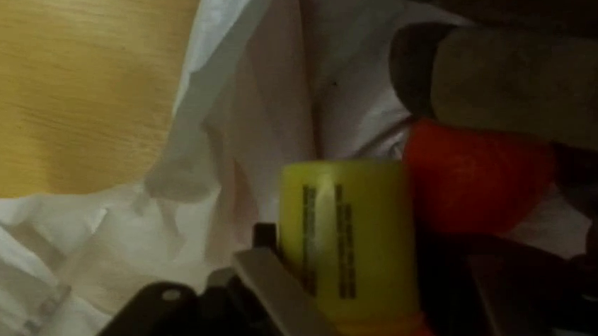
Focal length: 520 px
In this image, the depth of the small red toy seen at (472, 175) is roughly 0.142 m.
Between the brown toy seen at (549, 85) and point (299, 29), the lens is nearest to the brown toy seen at (549, 85).
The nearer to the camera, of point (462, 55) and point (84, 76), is point (462, 55).
